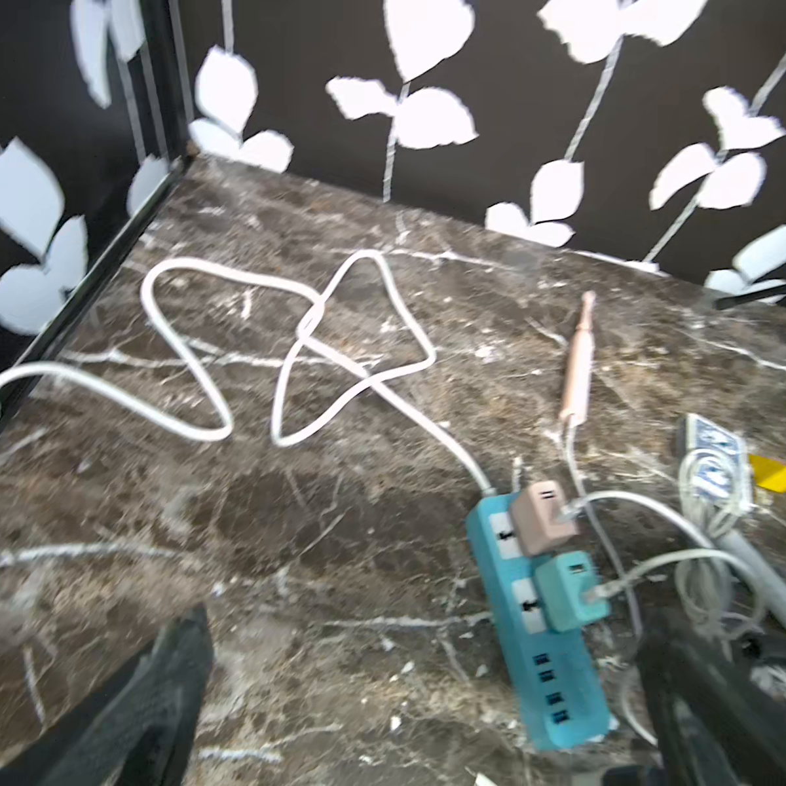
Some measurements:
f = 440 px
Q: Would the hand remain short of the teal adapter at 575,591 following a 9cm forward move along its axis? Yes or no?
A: Yes.
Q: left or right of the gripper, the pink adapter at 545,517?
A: Right.
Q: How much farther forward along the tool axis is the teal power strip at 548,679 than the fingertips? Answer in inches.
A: 4.7in.
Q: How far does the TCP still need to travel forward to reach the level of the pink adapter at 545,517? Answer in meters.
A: 0.178m.
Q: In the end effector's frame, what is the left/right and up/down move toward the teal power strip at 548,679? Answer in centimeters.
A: 9.0cm right / 21.6cm down.
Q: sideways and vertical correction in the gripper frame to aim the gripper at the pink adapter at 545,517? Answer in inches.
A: 3.7in right / 5.4in down.
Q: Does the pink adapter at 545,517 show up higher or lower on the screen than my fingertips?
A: Higher.
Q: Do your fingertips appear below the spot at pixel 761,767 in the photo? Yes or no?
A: No.
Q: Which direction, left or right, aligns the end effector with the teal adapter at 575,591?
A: Right.
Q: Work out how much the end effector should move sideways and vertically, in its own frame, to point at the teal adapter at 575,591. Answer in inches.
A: 4.1in right / 6.2in down.
